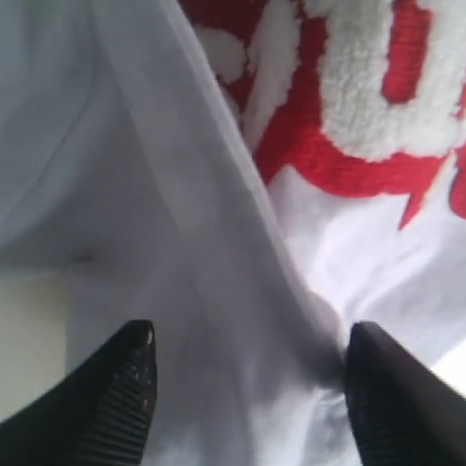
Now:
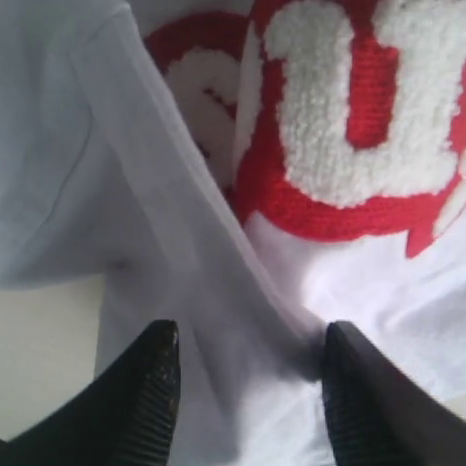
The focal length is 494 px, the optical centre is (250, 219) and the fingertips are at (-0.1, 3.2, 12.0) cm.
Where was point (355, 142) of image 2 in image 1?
[388, 97]
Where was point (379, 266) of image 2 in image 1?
[374, 236]
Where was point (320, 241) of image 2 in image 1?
[345, 196]
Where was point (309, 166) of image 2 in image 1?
[346, 118]
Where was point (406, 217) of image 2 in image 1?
[413, 179]
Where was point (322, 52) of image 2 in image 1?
[367, 9]
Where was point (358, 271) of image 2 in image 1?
[356, 241]
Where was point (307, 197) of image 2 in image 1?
[339, 151]
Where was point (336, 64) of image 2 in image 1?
[381, 21]
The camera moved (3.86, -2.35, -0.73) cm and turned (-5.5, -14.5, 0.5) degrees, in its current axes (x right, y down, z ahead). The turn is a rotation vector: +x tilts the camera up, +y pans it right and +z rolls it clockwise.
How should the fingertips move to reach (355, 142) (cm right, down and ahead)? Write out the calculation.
In image 1: (388, 97)
Lens distortion: small
With the camera's turn undone = (388, 97) rotated by (5.5, 14.5, -0.5) degrees = (542, 26)
Parallax in x = 542 - 355 = 187 px
Pixels from centre = 542 - 250 = 292 px
Depth = (focal length × move right - pixels from centre × move ahead) / parallax = (494 × 3.86 - 292 × (-0.73)) / 187 = (1906.84 - (-213.16)) / 187 = 2120 / 187 = 11.3 cm
Right of the camera = (x - centre x) × depth / focal length = (355 - 250) × 11.3 / 494 = 2.4 cm
Down from the camera = (y - centre y) × depth / focal length = (142 - 219) × 11.3 / 494 = -1.8 cm
Offset = (right, down, depth) - fingertips = (2.4, -1.8, 11.3) - (-0.1, 3.2, 12.0) = (2.5, -5.0, -0.7) cm
Between the fingers? no
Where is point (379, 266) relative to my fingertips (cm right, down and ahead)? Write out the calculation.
In image 1: (374, 236)
Lens distortion: small
With the camera's turn undone = (374, 236) rotated by (5.5, 14.5, -0.5) degrees = (520, 186)
Parallax in x = 520 - 379 = 141 px
Pixels from centre = 520 - 250 = 270 px
Depth = (focal length × move right - pixels from centre × move ahead) / parallax = (494 × 3.86 - 270 × (-0.73)) / 141 = (1906.84 - (-197.1)) / 141 = 2103.94 / 141 = 14.9 cm
Right of the camera = (x - centre x) × depth / focal length = (379 - 250) × 14.9 / 494 = 3.9 cm
Down from the camera = (y - centre y) × depth / focal length = (266 - 219) × 14.9 / 494 = 1.4 cm
Offset = (right, down, depth) - fingertips = (3.9, 1.4, 14.9) - (-0.1, 3.2, 12.0) = (4.0, -1.8, 2.9) cm
Between the fingers? no
